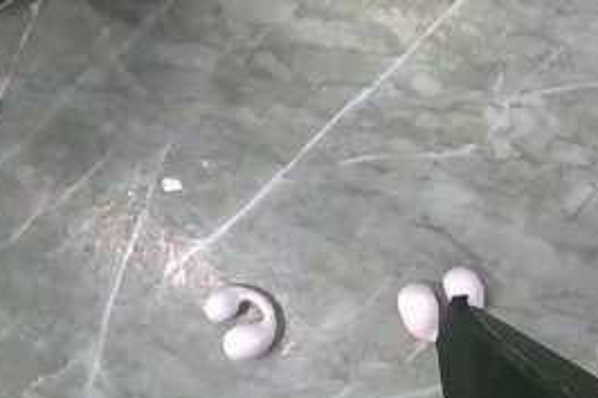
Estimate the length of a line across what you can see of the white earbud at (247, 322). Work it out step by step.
Real span ≈ 2.7 cm
Edge pixels: (230, 286), (262, 355)
Span in the image = √((262 − 230)² + (355 − 286)²) = 76 px
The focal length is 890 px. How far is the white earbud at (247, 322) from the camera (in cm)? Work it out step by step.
Depth = focal length × real span / span in the image = 890 × 2.7 / 76 = 31.6 cm
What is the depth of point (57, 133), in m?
0.348
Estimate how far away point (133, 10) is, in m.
0.337
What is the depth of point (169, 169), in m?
0.331
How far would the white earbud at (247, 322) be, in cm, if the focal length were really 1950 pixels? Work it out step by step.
Depth = focal length × real span / span in the image = 1950 × 2.7 / 76 = 69.3 cm
